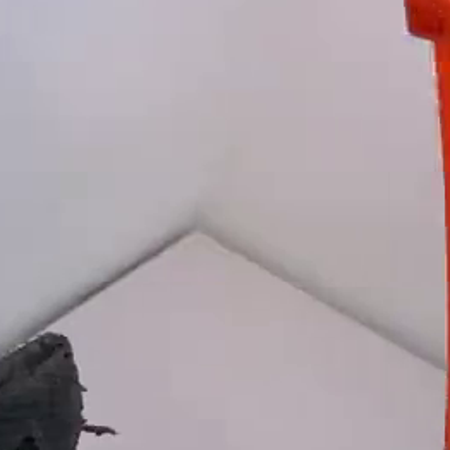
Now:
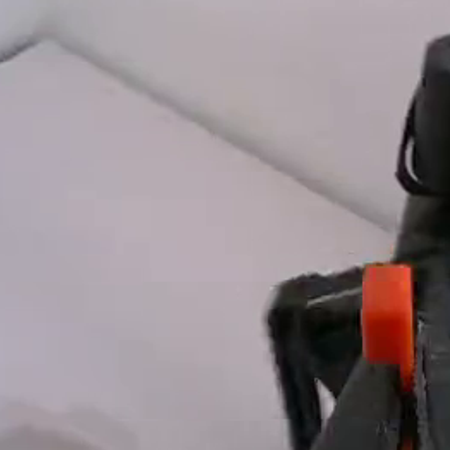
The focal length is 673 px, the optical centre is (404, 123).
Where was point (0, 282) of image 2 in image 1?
out of view
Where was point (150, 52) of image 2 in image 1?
[288, 238]
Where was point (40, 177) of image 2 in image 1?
[179, 376]
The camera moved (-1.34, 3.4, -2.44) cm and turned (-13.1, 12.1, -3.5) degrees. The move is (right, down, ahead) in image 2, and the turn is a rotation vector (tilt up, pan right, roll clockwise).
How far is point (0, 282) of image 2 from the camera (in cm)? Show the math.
Match in image 1: out of view, so can't triangulate
Depth ≈ 60.9 cm
